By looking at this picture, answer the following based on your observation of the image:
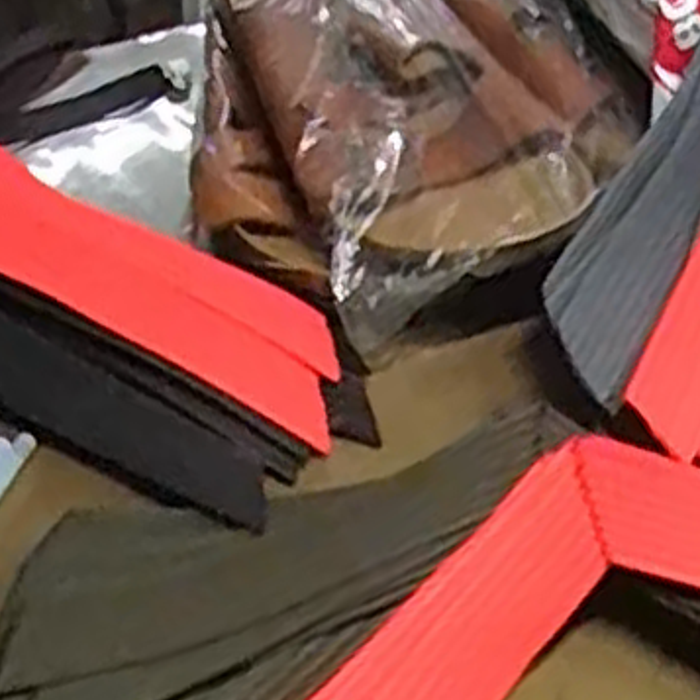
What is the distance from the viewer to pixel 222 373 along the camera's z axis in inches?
20.78

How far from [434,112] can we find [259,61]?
91 mm

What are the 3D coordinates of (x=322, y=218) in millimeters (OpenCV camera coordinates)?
(-12, -58, 576)

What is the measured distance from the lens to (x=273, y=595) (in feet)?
1.469

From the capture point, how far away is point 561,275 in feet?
1.758

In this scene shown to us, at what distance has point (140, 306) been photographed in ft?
1.769

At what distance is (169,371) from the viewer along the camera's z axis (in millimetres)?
523

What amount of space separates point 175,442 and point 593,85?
0.822 ft

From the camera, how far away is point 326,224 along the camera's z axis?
571 millimetres

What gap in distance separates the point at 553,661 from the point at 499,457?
7.3cm

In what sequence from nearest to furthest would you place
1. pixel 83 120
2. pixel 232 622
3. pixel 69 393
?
pixel 232 622
pixel 69 393
pixel 83 120

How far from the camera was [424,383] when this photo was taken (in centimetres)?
56.4

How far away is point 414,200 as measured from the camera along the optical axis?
0.566 m

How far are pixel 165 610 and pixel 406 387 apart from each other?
162 mm

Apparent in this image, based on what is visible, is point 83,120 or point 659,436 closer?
point 659,436

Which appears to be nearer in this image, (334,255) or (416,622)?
(416,622)

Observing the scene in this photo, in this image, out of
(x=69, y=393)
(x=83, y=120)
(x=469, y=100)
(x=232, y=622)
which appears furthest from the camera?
(x=83, y=120)

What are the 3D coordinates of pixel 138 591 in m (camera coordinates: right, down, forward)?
(-0.071, 0.081, 0.447)

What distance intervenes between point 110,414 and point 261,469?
0.065 m

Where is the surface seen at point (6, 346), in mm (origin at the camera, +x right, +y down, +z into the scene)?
(-136, -2, 522)

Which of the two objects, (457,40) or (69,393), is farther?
(457,40)

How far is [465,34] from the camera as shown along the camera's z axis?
0.602 metres

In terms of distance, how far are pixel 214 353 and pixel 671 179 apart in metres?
0.204
